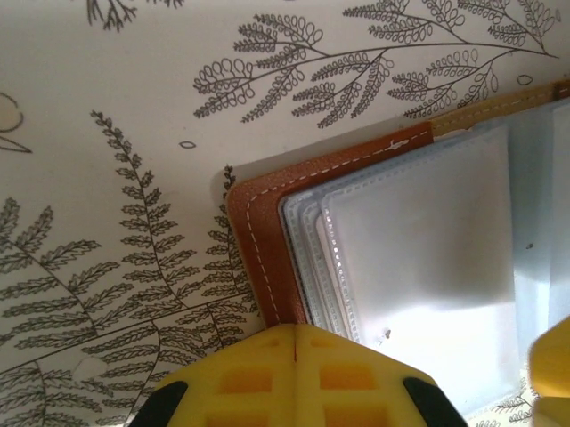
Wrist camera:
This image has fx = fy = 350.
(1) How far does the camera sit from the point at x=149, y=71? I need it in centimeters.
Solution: ~6.9 cm
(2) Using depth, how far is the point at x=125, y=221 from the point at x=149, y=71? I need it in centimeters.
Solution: ~3.2 cm
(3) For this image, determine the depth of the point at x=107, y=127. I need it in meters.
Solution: ~0.069 m
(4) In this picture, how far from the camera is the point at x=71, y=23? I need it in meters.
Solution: ~0.062 m
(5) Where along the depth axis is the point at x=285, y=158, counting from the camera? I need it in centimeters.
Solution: ~8.4 cm
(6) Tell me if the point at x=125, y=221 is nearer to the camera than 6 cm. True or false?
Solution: false
